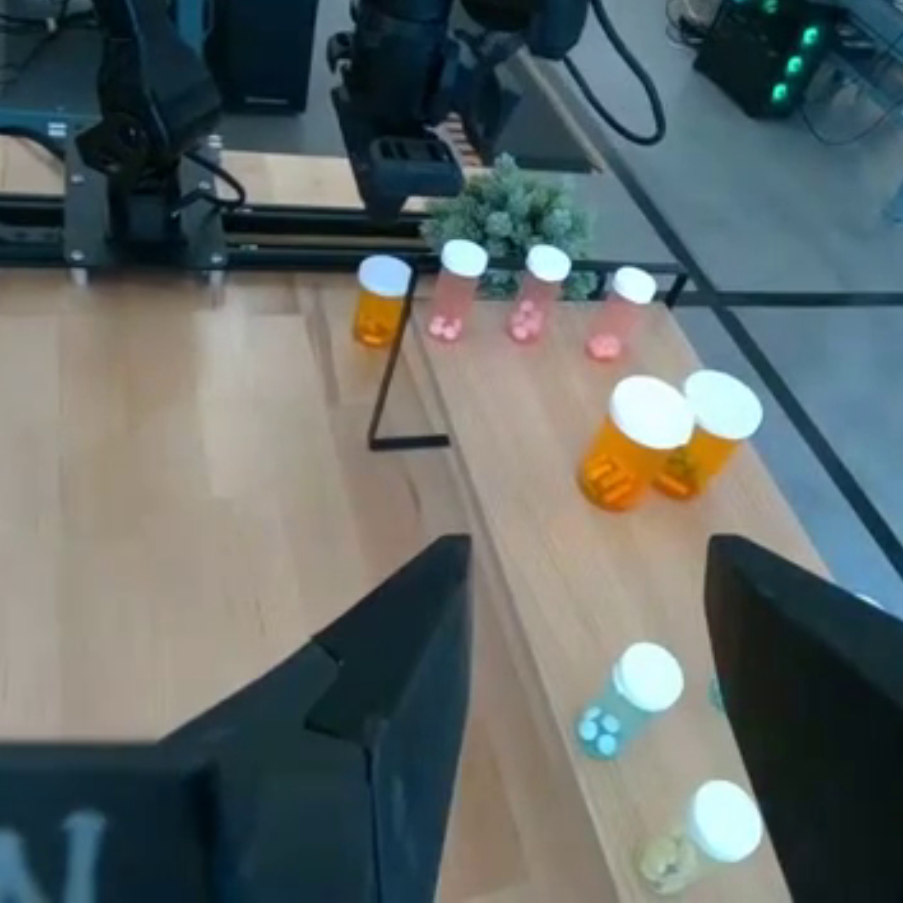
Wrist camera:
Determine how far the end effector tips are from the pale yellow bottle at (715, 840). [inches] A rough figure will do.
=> 9 in
